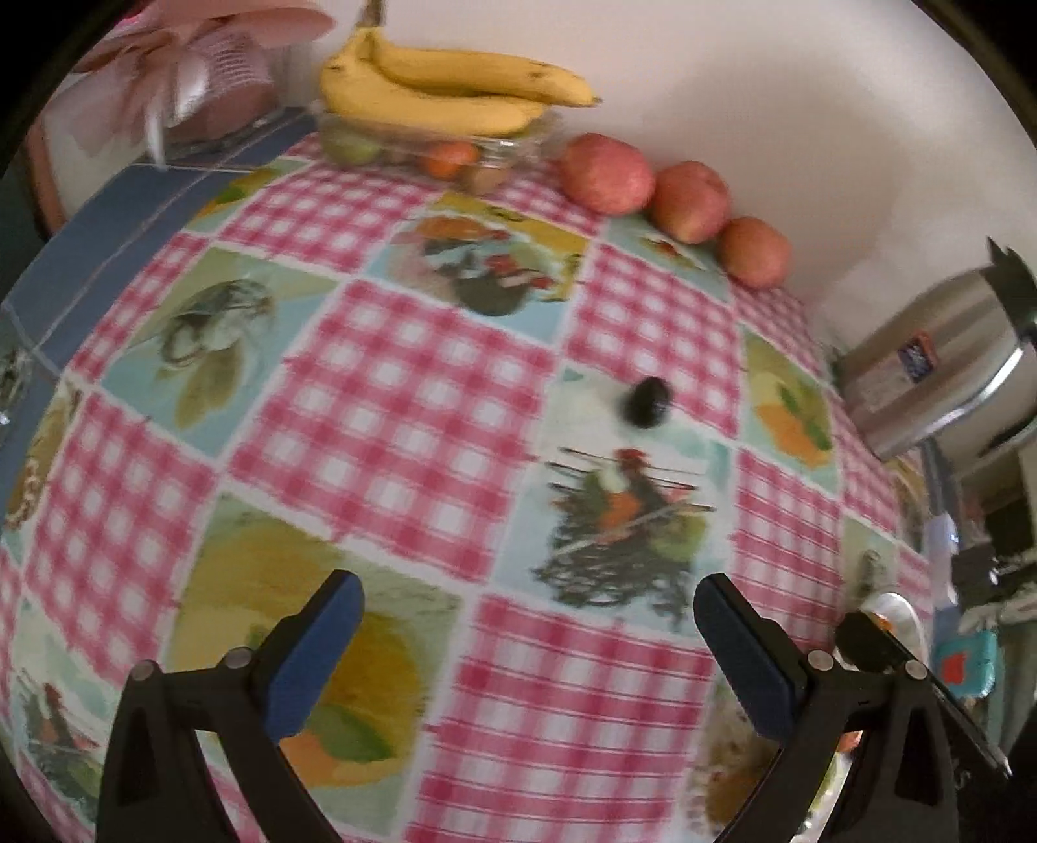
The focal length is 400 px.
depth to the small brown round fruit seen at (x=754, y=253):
27.3 cm
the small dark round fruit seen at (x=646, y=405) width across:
2.2 cm
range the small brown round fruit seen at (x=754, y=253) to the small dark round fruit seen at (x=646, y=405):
22.3 cm
